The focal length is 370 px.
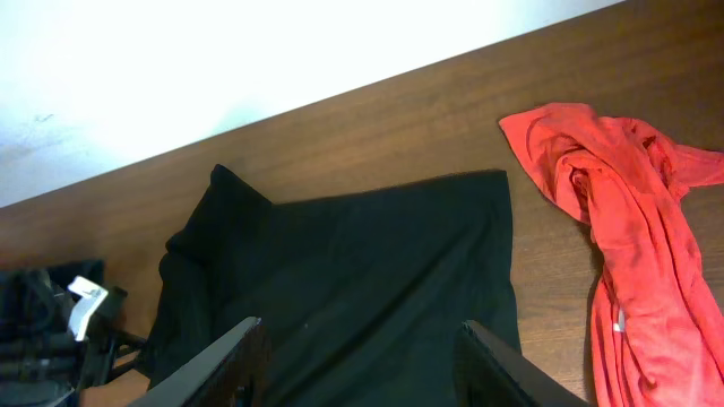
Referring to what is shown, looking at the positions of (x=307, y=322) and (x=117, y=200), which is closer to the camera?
(x=307, y=322)

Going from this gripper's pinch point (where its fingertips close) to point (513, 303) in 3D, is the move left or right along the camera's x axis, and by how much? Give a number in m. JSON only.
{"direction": "right", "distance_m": 0.190}

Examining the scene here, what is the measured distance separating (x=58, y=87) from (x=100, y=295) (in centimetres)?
33.7

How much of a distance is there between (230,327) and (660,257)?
56.0cm

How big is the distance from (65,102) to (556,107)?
75.6 centimetres

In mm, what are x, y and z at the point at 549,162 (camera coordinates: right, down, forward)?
(251, -54, 482)

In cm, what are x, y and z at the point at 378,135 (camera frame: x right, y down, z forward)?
(3.2, -11.1, 60.2)

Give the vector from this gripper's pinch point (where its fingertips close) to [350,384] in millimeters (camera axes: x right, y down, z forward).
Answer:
(-11, 200, 377)

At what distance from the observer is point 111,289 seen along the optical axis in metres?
0.50

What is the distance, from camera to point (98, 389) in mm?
595

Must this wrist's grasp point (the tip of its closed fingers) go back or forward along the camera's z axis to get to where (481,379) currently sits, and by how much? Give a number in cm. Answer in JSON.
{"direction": "back", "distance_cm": 1.7}

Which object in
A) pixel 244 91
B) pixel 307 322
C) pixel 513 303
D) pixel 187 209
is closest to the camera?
pixel 513 303

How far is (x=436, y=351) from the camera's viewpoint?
45.6cm

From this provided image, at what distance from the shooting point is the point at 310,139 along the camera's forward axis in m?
0.64

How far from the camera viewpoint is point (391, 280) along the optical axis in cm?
50.4

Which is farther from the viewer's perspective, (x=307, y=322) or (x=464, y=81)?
(x=464, y=81)

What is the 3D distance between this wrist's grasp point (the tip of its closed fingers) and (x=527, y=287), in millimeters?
422

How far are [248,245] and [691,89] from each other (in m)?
0.67

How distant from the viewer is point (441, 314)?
1.541 ft

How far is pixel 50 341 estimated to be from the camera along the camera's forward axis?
0.46 m

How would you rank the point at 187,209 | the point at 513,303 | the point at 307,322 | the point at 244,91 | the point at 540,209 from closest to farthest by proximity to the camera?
the point at 513,303 → the point at 540,209 → the point at 307,322 → the point at 244,91 → the point at 187,209

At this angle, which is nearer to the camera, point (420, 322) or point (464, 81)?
point (420, 322)

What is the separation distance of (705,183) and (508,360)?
0.53m

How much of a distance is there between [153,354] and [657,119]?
793 millimetres

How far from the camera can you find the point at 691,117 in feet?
1.53

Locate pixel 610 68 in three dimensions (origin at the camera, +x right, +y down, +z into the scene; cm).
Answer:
(36.1, -19.3, 52.1)

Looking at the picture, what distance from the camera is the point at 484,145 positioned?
53.8cm
